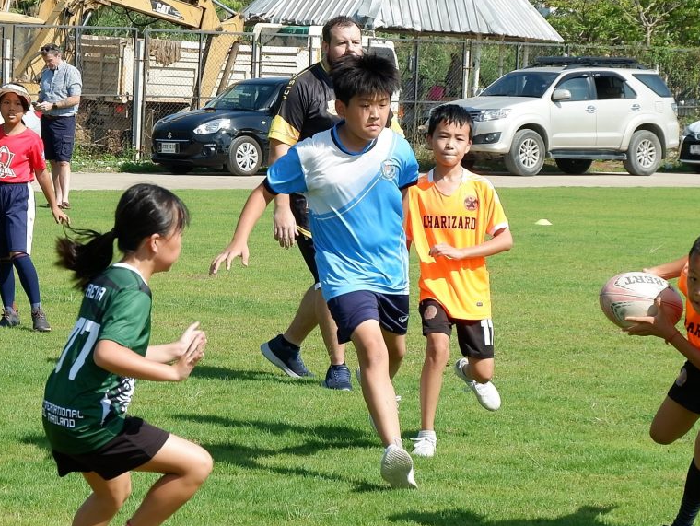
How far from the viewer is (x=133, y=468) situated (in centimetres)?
458

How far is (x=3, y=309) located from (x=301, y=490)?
194 inches

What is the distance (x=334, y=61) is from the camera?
25.0ft

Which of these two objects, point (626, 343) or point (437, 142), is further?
point (626, 343)

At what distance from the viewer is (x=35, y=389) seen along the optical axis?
8.17 m

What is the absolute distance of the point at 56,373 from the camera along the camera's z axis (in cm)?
455

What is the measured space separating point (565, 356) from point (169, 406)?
123 inches

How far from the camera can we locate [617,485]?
253 inches

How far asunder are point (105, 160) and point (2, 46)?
336cm

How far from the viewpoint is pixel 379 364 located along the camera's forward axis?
6.22 m

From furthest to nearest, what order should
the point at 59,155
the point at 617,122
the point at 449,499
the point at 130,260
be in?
the point at 617,122
the point at 59,155
the point at 449,499
the point at 130,260

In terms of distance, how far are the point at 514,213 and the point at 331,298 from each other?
45.0 feet

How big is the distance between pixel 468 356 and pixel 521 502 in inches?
49.9

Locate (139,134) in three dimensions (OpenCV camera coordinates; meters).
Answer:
(-4.30, -2.62, 28.96)

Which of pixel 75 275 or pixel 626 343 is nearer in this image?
pixel 75 275

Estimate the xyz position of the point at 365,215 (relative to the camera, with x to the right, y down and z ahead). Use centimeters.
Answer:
(7, -22, 649)

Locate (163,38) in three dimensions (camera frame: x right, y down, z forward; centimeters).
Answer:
(-393, -474, 2987)

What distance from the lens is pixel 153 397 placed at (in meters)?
8.03

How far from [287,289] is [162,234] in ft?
26.3

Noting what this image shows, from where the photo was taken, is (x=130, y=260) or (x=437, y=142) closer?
(x=130, y=260)

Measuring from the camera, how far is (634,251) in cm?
1551

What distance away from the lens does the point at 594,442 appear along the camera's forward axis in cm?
722

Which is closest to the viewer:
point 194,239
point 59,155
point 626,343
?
point 626,343
